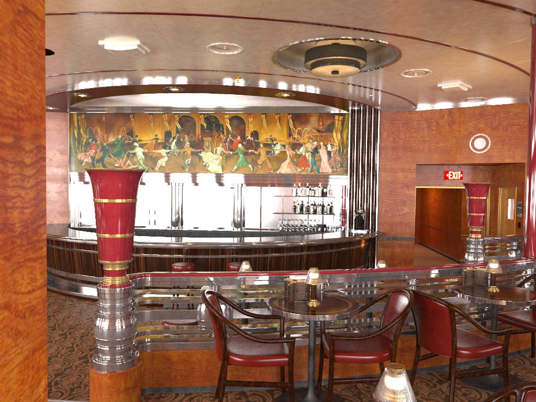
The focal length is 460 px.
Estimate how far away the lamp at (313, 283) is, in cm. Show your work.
Opposite edges: (313, 267), (313, 306)
Real size ≈ 27.0 cm
Apparent size = 306 − 267 = 39 px
Depth = focal length × real size / apparent size = 460 × 27.0 / 39 = 318.5 cm
